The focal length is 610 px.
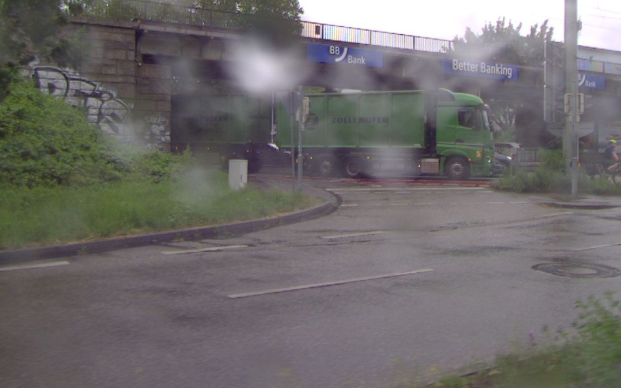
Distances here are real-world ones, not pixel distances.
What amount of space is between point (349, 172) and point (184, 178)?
12.1 m

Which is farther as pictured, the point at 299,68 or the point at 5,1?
the point at 299,68

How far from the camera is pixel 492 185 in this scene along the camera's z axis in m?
22.3

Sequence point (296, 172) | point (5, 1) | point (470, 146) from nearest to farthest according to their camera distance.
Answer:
point (5, 1), point (296, 172), point (470, 146)

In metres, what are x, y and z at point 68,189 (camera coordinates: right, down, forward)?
(-5.47, -0.09, 13.63)

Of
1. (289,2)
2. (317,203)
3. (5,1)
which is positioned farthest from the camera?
(289,2)

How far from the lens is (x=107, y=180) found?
15611 millimetres

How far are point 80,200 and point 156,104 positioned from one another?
1499cm

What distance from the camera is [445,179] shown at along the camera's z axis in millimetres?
26846

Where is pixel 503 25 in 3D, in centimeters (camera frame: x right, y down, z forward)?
(2198, -1845, 6996)

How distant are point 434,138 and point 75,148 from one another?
602 inches

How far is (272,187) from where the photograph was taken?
14.8 metres

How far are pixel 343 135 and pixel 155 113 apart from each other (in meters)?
8.62

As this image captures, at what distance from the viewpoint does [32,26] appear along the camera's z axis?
36.7ft

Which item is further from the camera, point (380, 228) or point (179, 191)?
point (179, 191)

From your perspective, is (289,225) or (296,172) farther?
(296,172)

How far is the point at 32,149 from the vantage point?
53.6ft

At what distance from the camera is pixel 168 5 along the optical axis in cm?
5993

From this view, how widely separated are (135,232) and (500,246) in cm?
589

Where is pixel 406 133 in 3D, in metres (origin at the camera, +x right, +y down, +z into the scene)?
(4.21, -2.59, 27.21)

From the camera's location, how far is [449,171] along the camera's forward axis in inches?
1055

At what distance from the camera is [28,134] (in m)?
17.2

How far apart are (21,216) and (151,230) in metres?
2.30
